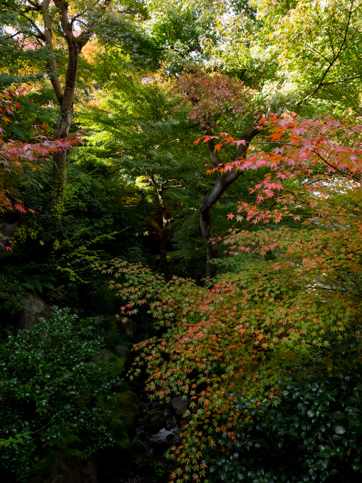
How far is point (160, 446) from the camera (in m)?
5.246
